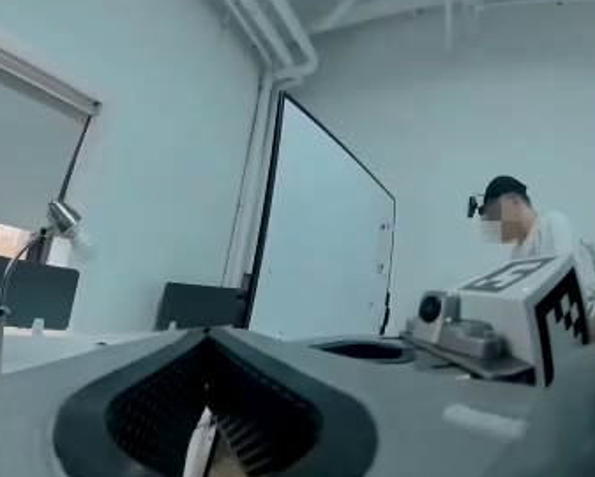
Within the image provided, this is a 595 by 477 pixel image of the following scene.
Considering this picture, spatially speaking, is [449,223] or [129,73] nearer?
[129,73]

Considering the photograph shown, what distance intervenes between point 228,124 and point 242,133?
0.162 m

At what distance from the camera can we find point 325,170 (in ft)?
3.219

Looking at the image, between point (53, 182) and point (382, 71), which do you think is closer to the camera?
point (53, 182)

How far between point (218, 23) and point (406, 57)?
152.0 centimetres

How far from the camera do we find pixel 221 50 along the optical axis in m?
1.491

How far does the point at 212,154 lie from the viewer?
4.953ft

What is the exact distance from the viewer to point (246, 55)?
174.5cm

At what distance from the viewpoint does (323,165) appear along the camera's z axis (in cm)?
96.9

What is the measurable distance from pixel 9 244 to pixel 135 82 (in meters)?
0.967

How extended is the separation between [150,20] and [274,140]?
1.077m

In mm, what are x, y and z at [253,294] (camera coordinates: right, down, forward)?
(-108, 144, 681)

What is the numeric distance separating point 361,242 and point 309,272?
437mm

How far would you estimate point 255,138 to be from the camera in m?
1.868

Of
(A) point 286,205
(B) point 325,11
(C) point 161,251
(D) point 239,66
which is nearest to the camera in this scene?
(A) point 286,205

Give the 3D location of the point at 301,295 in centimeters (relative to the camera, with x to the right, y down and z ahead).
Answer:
(1.4, 18.2, 86.8)

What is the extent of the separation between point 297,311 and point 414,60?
7.071 feet

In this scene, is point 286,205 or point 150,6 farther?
point 150,6

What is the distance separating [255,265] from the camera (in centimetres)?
69.8

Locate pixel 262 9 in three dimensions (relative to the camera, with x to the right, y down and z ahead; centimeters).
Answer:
(-13.8, -151.5, 140.5)

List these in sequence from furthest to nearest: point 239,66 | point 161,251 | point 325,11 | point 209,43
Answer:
point 325,11
point 239,66
point 209,43
point 161,251

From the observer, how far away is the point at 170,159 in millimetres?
1214

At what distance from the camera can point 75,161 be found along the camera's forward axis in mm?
883
